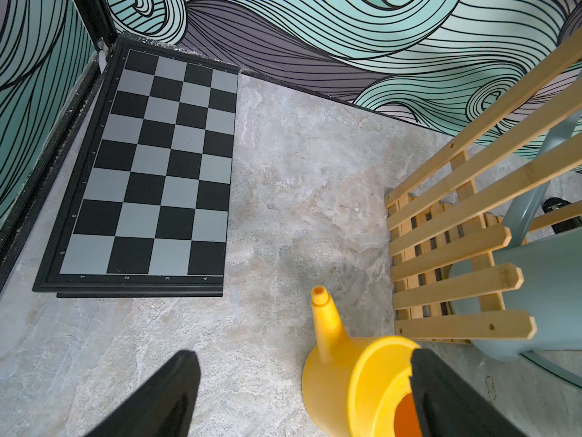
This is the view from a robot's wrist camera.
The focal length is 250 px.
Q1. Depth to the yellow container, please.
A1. 7.9 inches.

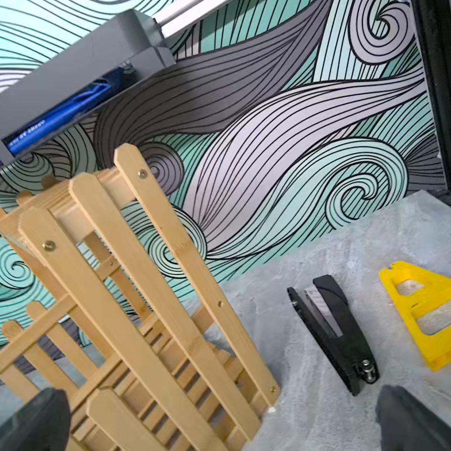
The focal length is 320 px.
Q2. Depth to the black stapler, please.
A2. 15.0 inches.

